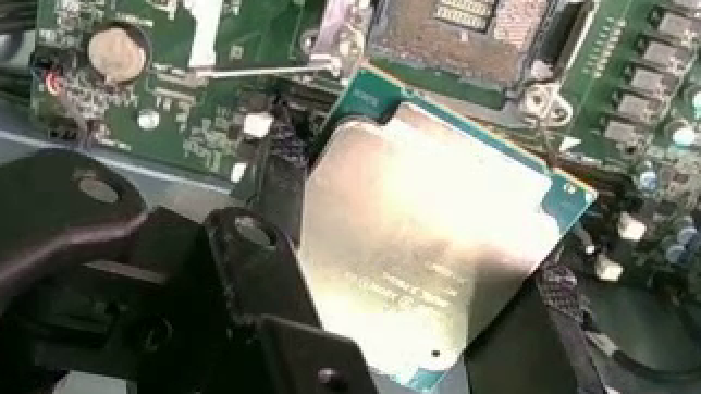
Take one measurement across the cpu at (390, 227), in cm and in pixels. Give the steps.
Actual size ≈ 4.1 cm
Edges: (305, 180), (513, 295)
Size in the image = √((513 - 305)² + (295 - 180)²) = 238 px
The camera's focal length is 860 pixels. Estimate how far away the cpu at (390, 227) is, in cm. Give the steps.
Distance = focal length × actual size / size in the image = 860 × 4.1 / 238 = 14.8 cm
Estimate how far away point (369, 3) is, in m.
0.295
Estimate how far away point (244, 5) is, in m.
0.299
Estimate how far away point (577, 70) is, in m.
0.309
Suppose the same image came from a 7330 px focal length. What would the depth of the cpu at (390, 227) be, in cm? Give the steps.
Distance = focal length × actual size / size in the image = 7330 × 4.1 / 238 = 126.3 cm
